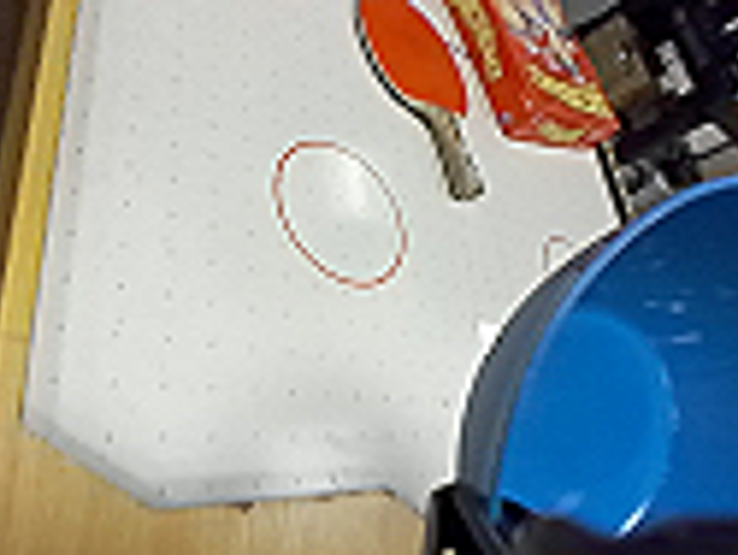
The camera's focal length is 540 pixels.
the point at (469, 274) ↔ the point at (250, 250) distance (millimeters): 231
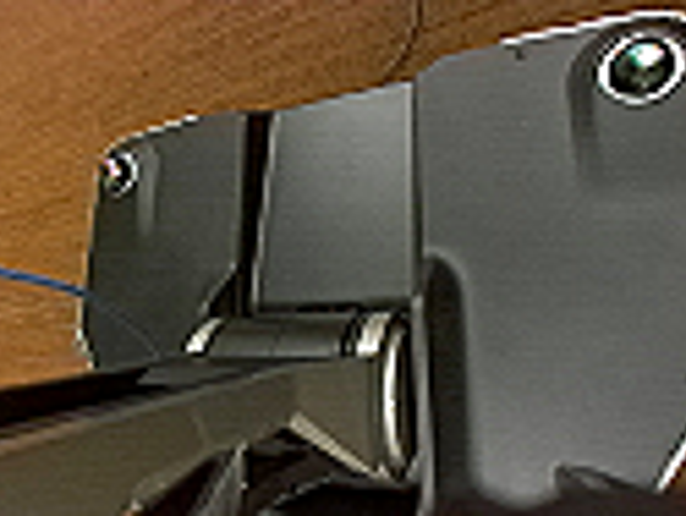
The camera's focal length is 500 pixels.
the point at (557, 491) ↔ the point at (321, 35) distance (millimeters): 693
